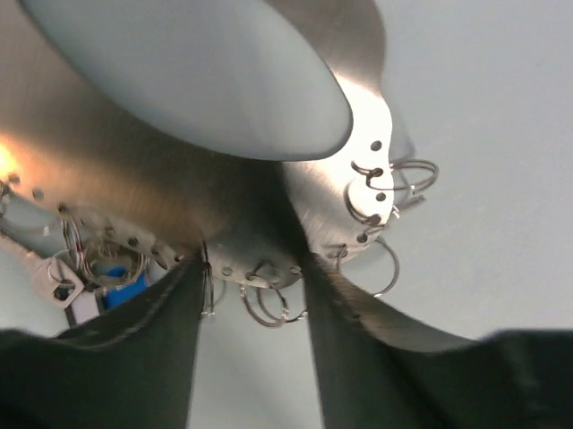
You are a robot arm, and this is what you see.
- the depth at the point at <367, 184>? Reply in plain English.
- It's 14.2 centimeters away.
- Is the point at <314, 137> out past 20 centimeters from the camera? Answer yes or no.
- no
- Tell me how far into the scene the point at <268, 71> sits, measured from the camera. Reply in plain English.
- Around 12.6 centimeters.
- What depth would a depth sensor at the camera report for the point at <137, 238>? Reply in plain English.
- Close to 14.4 centimeters.
